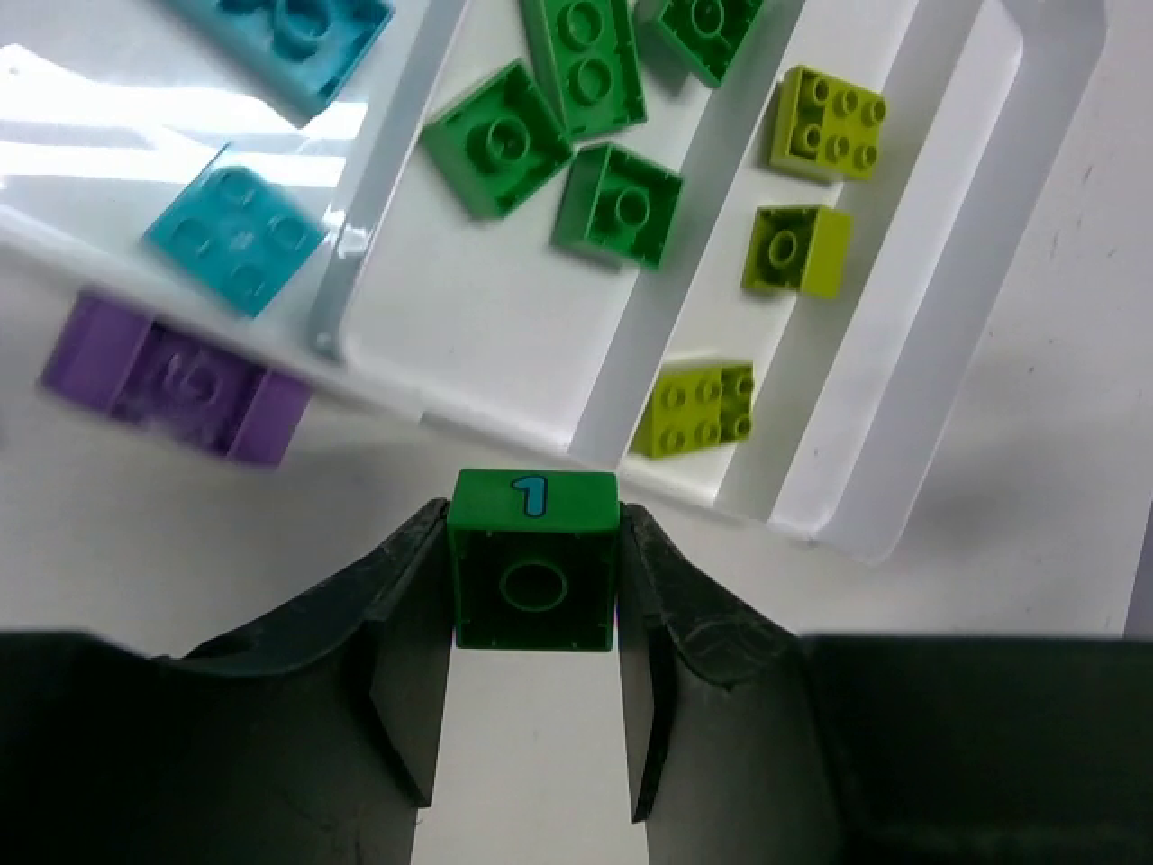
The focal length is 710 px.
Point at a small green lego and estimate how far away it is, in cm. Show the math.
Position in the image: (618, 208)
Opposite edges: (566, 190), (673, 218)
Size in the image = √((673 - 566)² + (218 - 190)²) = 111 px
Actual size ≈ 3.6 cm
Depth = focal length × actual size / size in the image = 710 × 3.6 / 111 = 23.0 cm
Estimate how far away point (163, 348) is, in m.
0.18
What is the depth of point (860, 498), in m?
0.34
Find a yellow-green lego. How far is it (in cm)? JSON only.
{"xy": [826, 130], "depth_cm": 26.1}
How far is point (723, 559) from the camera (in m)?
0.32
